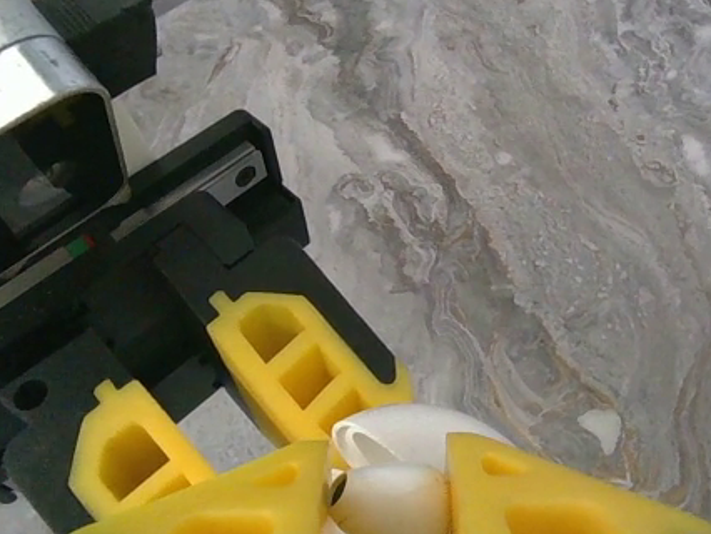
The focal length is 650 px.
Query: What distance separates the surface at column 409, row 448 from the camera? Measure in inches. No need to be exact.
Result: 4
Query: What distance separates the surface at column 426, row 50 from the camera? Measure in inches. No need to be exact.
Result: 19
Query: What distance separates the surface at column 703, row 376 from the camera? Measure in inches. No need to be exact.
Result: 12
